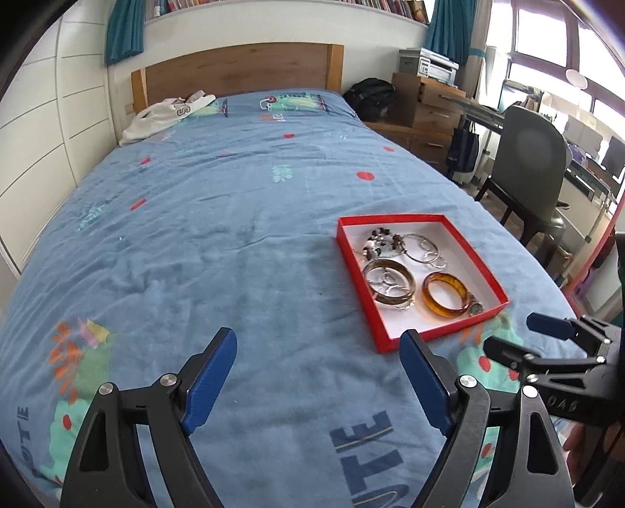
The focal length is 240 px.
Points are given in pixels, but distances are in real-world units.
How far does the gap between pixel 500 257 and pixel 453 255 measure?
11.7cm

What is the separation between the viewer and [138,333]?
0.779 feet

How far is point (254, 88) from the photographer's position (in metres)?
1.305

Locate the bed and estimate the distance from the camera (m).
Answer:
(234, 219), 0.391 m

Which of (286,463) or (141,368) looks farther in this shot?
(141,368)

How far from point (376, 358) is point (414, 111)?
1.770 m

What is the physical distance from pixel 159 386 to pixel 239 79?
6.021ft

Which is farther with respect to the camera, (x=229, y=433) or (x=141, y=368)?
(x=141, y=368)

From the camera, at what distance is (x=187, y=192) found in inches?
18.23

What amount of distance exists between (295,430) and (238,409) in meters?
0.059

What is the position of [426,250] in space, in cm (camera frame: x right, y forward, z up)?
(18.1, 37.1, 2.6)

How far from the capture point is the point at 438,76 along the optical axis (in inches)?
48.32

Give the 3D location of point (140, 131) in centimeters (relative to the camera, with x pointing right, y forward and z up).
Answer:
(-100.5, 92.4, 76.8)

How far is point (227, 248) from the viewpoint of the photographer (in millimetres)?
343

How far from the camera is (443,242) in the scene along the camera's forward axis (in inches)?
15.24

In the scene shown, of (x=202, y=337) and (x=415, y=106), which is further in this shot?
(x=415, y=106)

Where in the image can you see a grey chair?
[535, 164]

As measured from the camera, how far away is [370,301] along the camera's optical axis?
0.860ft

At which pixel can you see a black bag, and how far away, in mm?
(371, 96), 1329 mm

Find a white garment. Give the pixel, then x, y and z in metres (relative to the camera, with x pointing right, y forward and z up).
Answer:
[164, 115], at (-0.862, 0.954, 0.849)

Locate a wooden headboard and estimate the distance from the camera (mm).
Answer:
[242, 72], 1199 mm

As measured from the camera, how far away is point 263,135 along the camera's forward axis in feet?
2.509
